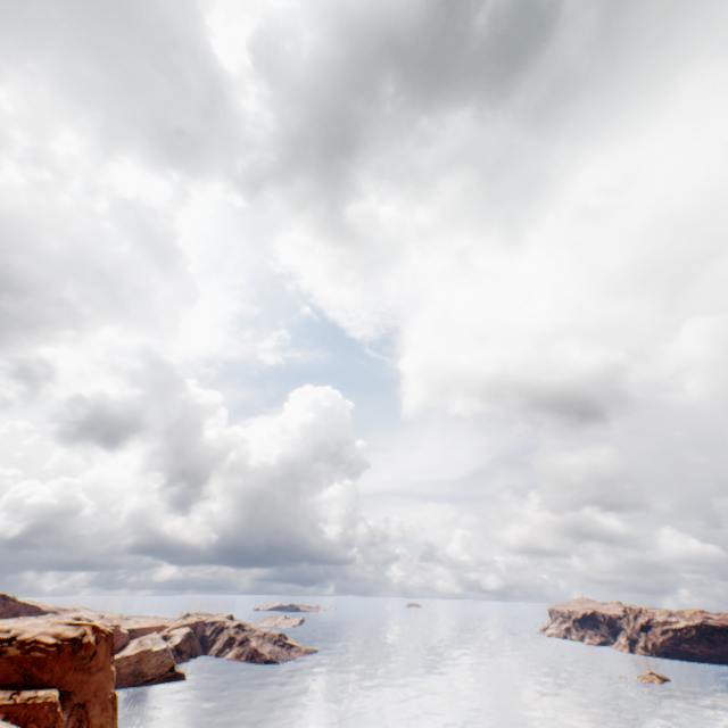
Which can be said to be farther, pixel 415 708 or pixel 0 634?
pixel 415 708

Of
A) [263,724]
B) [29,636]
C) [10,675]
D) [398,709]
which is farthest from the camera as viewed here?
[398,709]

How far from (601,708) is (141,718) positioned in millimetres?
95501

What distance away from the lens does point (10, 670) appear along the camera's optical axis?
3256cm

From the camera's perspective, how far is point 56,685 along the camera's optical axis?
33875 mm

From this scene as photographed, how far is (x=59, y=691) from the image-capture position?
33.8 m

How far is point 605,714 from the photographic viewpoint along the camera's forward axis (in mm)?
76000

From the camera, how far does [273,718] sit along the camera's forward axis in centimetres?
7106

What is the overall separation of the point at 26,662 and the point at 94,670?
7.51 m

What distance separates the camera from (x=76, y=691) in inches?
1383

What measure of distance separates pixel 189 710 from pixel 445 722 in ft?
169

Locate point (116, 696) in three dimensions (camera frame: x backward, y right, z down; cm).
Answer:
(-4078, -2772, 3728)

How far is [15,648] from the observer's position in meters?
33.5

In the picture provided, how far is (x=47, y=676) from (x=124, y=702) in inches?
2602

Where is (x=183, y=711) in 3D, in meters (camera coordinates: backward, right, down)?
(-73.56, -36.44, 70.23)

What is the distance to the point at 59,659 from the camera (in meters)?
34.8

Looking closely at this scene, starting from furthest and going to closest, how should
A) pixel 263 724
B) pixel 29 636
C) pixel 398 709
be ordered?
pixel 398 709 → pixel 263 724 → pixel 29 636

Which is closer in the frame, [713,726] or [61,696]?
[61,696]

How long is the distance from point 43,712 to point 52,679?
370 cm

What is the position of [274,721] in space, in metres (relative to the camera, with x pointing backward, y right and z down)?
(-69.38, -17.02, 68.18)

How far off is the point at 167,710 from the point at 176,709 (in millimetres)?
1713

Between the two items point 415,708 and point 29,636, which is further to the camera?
point 415,708

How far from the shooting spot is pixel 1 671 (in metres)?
32.2
